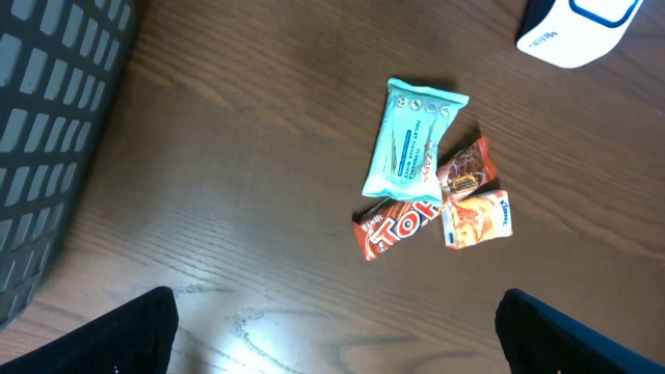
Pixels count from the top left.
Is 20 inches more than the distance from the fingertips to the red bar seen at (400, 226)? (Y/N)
Y.
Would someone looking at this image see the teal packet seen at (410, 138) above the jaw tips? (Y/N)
Y.
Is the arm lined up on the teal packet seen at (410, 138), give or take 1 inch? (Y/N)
N.
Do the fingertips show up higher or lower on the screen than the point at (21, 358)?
Higher.
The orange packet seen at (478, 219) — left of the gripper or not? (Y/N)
N.
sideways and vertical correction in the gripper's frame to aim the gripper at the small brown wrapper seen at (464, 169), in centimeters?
14.1 to the right, 7.1 down
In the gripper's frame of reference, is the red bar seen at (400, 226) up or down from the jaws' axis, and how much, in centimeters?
12.5 down
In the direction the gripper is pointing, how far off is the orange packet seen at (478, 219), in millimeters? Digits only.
248
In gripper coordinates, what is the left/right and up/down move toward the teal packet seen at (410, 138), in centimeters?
7.9 to the right, 3.6 down
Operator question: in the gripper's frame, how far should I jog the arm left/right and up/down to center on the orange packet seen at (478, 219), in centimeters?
15.9 to the right, 12.3 down
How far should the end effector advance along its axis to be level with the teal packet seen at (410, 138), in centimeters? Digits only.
26.5
